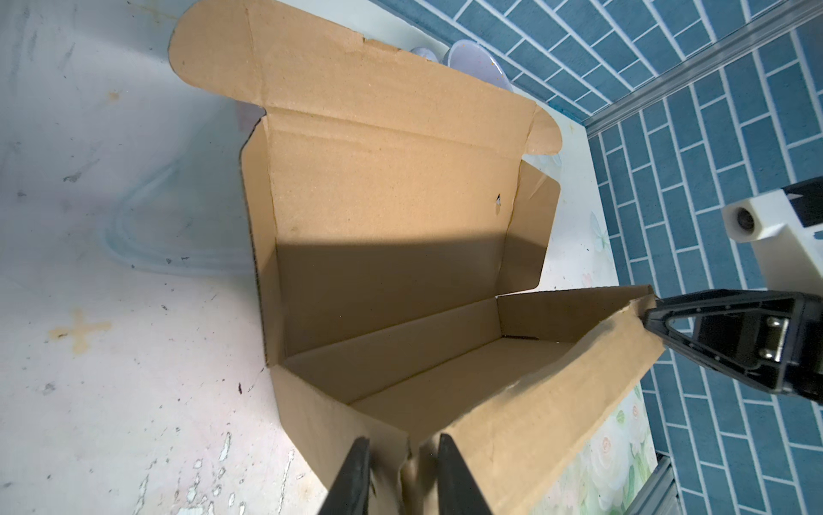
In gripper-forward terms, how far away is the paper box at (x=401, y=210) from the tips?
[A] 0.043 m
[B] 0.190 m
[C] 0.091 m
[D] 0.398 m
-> B
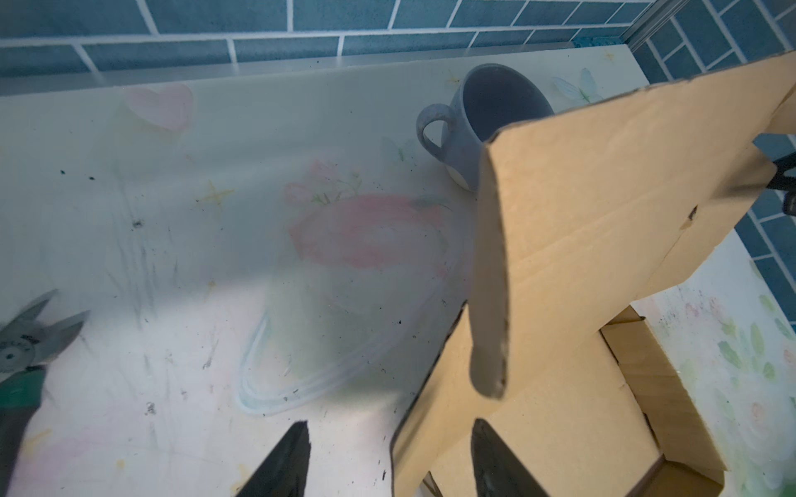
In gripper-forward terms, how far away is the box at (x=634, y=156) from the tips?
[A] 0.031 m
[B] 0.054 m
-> A
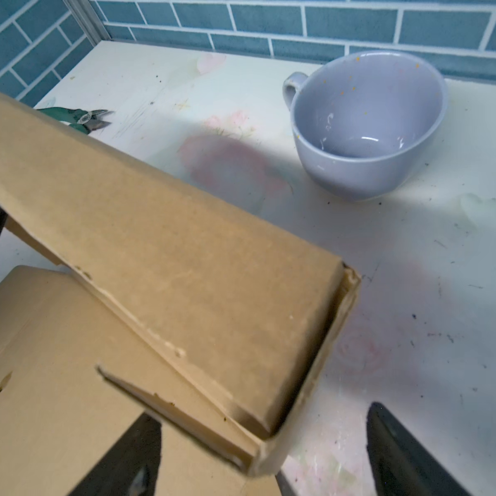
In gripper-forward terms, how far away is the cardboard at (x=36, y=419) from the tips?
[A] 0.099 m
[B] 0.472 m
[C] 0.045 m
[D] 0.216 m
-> A
